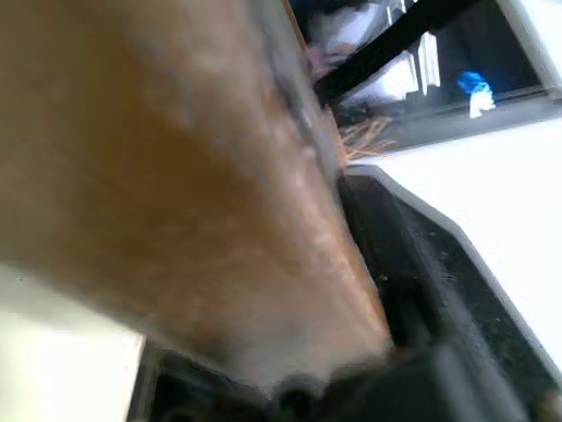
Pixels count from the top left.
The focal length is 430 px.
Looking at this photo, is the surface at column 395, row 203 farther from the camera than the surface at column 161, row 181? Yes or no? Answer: yes
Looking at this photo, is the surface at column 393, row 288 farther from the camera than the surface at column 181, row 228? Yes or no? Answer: yes
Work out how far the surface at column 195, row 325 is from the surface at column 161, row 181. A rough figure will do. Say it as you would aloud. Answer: three centimetres
